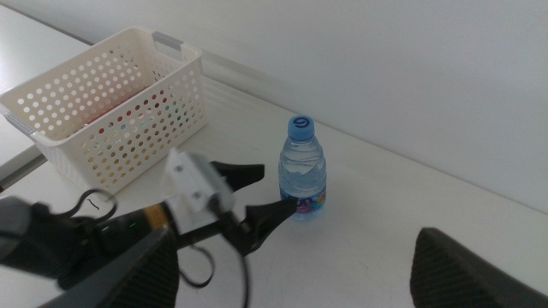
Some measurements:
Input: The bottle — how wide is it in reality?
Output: Approx. 0.059 metres.
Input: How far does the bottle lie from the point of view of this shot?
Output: Approx. 0.464 metres.
